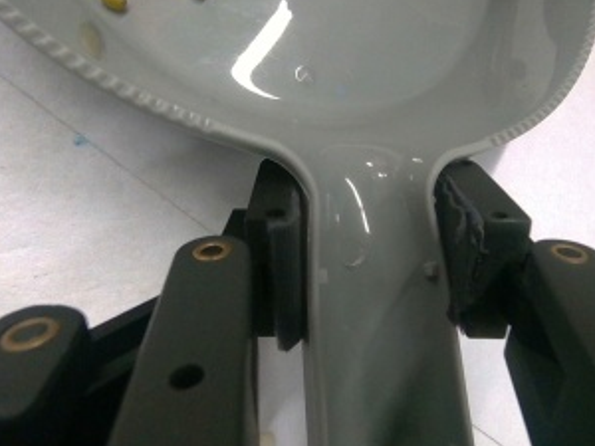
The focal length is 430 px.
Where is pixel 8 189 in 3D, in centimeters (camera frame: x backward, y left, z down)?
(-10.1, 6.3, -0.7)

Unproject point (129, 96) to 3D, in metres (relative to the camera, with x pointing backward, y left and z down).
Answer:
(-0.078, 0.029, -0.022)

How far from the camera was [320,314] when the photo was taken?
0.082 metres

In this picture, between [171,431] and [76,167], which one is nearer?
[171,431]

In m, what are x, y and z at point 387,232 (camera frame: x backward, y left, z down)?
(-0.088, -0.019, 0.002)

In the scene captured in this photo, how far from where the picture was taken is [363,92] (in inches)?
4.65

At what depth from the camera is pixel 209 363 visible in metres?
0.056

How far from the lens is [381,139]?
106 millimetres

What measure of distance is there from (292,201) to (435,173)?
3.3 centimetres

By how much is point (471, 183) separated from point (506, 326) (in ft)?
0.097

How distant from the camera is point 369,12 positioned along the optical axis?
0.402 feet

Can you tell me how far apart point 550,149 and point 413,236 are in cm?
9.1

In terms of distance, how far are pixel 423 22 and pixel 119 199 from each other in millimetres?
100

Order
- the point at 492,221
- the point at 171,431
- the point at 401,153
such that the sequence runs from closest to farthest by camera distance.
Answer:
the point at 171,431, the point at 492,221, the point at 401,153

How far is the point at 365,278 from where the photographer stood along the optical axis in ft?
0.278

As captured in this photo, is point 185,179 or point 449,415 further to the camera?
point 185,179

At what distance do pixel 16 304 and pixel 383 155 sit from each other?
0.087 metres

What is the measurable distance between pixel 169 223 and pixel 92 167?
0.85 inches

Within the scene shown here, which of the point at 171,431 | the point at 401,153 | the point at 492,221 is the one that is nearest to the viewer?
the point at 171,431

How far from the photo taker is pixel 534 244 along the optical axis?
76 millimetres

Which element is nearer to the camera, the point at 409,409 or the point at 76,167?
the point at 409,409

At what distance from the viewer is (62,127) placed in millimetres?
106

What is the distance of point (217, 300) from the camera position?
0.219ft
